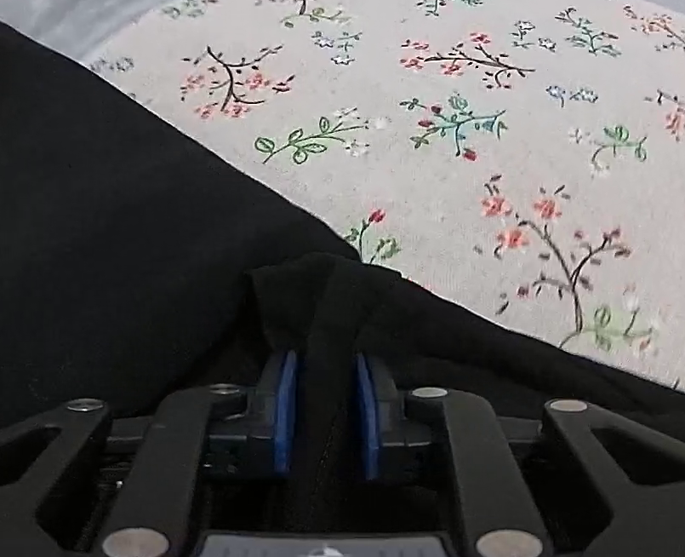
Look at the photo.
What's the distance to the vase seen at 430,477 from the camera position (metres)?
not found
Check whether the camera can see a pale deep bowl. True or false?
false
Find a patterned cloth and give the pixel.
557,111
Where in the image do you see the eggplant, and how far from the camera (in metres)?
not visible
